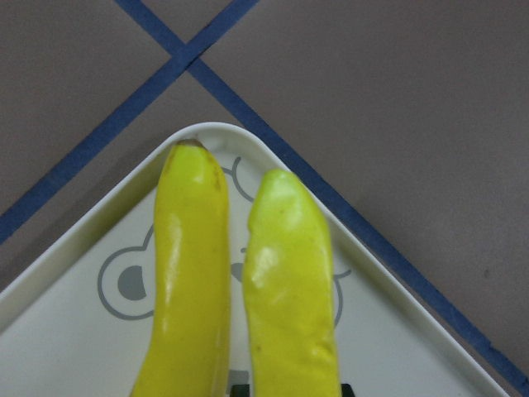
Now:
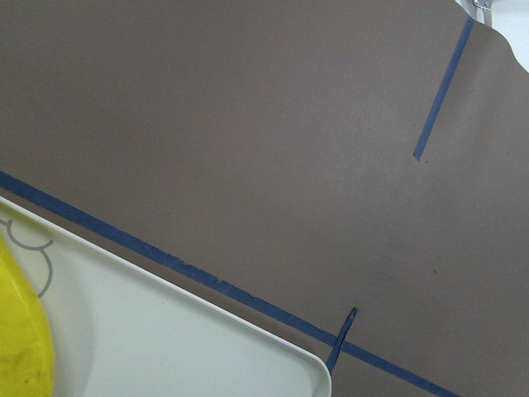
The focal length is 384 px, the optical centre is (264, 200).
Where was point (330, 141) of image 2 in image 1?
out of view
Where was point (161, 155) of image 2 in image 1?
[492, 191]
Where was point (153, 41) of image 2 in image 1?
[507, 46]
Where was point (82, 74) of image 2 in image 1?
[422, 71]
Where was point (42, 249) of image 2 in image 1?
[337, 279]
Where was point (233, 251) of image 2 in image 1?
out of view
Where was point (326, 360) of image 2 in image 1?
out of view
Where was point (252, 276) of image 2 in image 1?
out of view
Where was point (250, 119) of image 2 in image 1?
out of view
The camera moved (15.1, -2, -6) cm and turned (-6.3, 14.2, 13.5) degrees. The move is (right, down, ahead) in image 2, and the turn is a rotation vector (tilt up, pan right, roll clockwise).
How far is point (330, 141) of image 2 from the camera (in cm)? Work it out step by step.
Same point in image 1: out of view, so can't triangulate
Depth ≈ 36.9 cm
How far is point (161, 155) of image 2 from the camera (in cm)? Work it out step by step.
Same point in image 1: (492, 191)
Lens distortion: small
With the camera's turn undone = (492, 191) rotated by (6.3, -14.2, -13.5) degrees = (369, 114)
Disparity in x = 369 − 161 = 208 px
Pixels from centre = 369 − 264 = 105 px
Depth = (focal length × move right − pixels from centre × move ahead) / disparity = (384 × 15.1 − 105 × (-6)) / 208 = (5798.4 − (-630)) / 208 = 6428.4 / 208 = 30.9 cm
